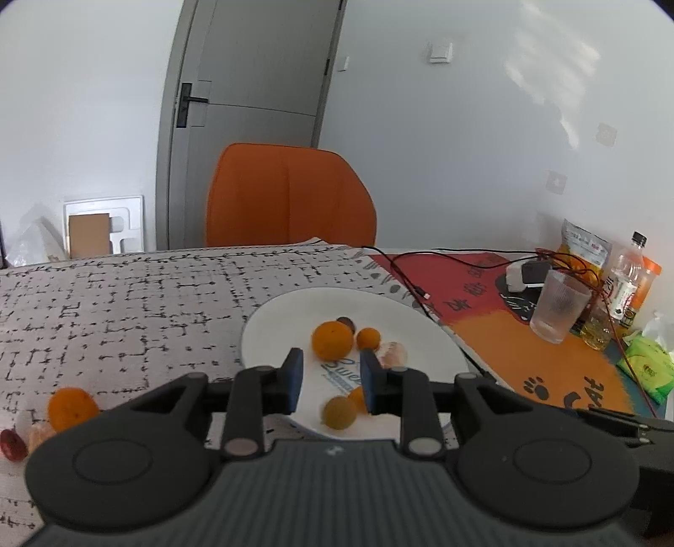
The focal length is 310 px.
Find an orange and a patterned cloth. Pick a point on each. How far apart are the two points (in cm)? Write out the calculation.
Orange: at (331, 338), depth ≈ 28.5 cm
Patterned cloth: at (113, 327), depth ≈ 26.5 cm
Difference across the image ≈ 22.7 cm
Depth difference = 28.5 - 26.5 = 2.0 cm
Distance = √(difference across the image² + depth difference²) = √(22.7² + 2.0²) = 22.8 cm
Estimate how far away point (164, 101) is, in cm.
118.6
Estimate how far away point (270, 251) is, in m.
0.512
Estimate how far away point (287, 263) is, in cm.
48.2
